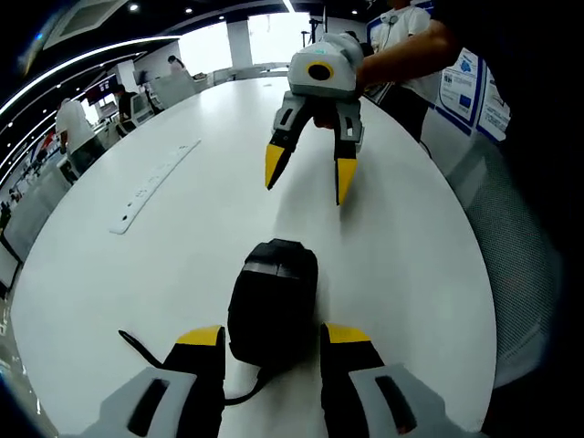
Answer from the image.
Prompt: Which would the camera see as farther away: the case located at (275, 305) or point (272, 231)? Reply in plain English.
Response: I think point (272, 231).

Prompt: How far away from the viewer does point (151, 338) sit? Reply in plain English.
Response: Point (151, 338) sits about 141 mm away.

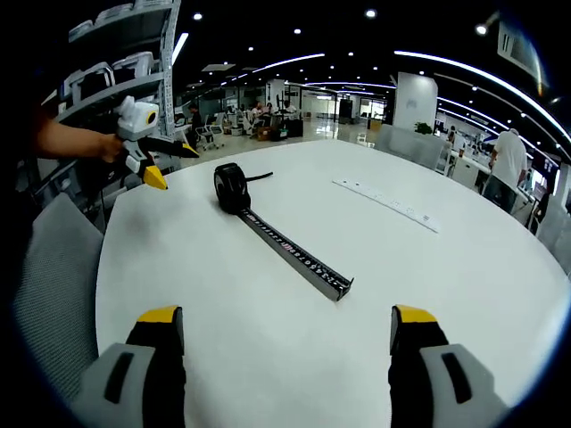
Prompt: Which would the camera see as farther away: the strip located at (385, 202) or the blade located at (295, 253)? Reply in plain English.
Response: I think the strip.

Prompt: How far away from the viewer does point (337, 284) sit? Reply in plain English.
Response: Point (337, 284) sits about 201 mm away.

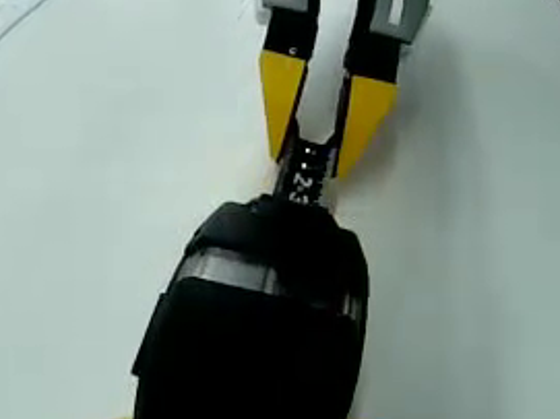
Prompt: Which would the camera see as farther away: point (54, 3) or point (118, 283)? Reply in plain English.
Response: I think point (54, 3).

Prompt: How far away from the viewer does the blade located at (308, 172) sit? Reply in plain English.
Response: The blade located at (308, 172) sits about 193 mm away.

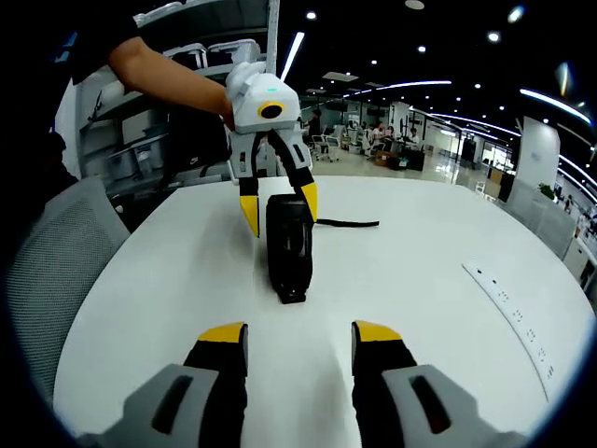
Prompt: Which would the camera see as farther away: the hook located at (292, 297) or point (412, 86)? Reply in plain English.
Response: I think point (412, 86).

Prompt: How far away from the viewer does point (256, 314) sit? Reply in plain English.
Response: Point (256, 314) sits about 174 mm away.

